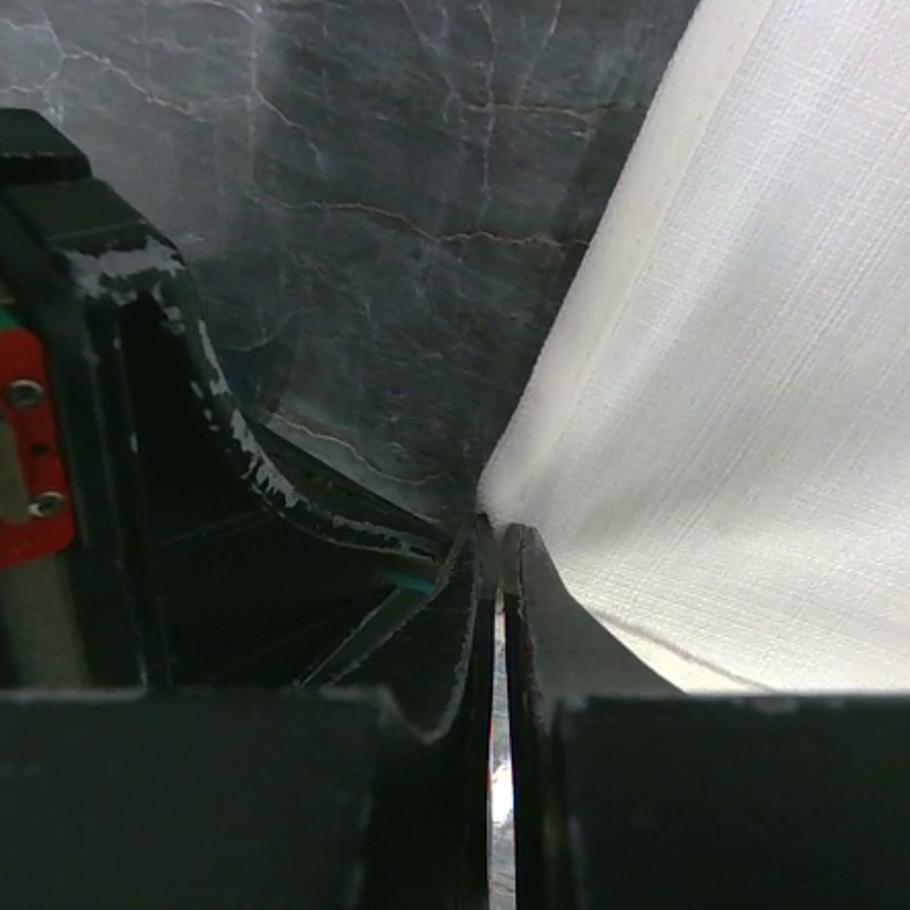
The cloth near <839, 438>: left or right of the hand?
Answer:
My answer: right.
